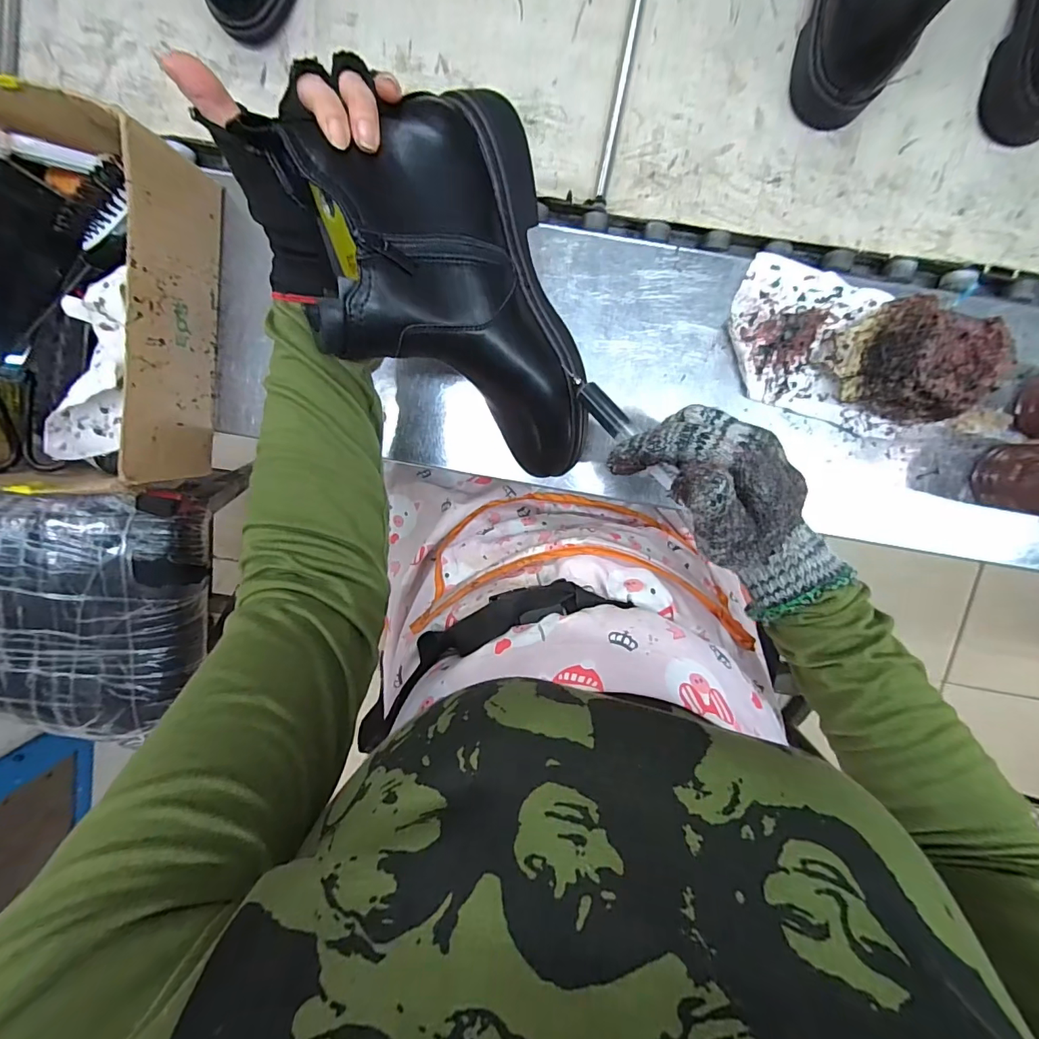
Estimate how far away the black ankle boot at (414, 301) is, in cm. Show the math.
Opposite edges: (450, 91), (535, 477)
Physical span ~ 28.8 cm
Span in pixels = sqrt((535 - 450)**2 + (477 - 91)**2) = 395 px
Focal length ~ 470 px
Depth = focal length * physical span / span in pixels = 470 * 28.8 / 395 = 34.3 cm
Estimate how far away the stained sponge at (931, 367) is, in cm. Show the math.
Opposite edges: (824, 359), (1016, 359)
Physical span ~ 15.7 cm
Span in pixels = 1016 - 824 = 192 px
Depth = focal length * physical span / span in pixels = 470 * 15.7 / 192 = 38.4 cm
